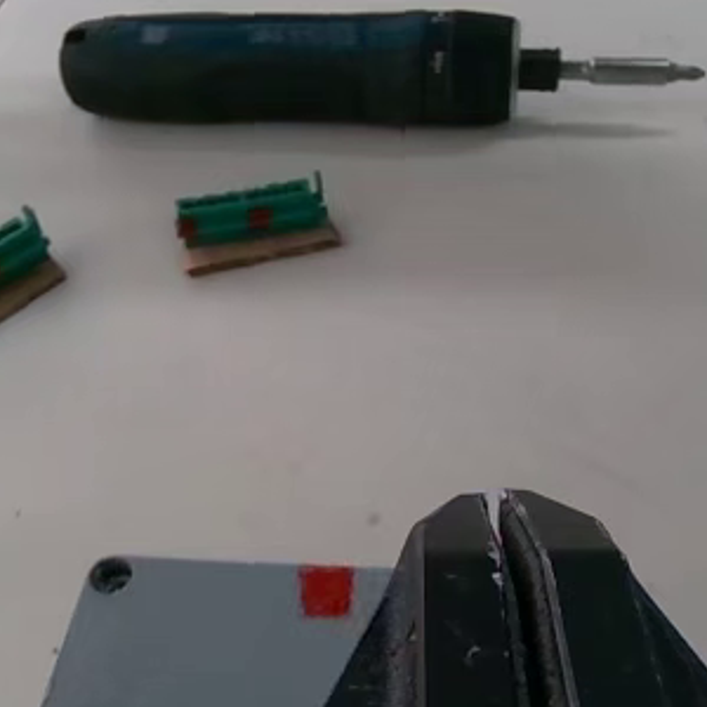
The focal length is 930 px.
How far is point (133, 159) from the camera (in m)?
0.34
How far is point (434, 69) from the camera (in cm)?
32.3
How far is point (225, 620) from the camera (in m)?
0.16
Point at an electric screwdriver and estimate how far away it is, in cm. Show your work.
Location: (413, 67)
Opposite edges: (62, 69), (701, 69)
Size in the image = 701 - 62 = 639 px
True size: about 23.3 cm
Distance from the camera = focal length * true size / size in the image = 930 * 23.3 / 639 = 33.9 cm
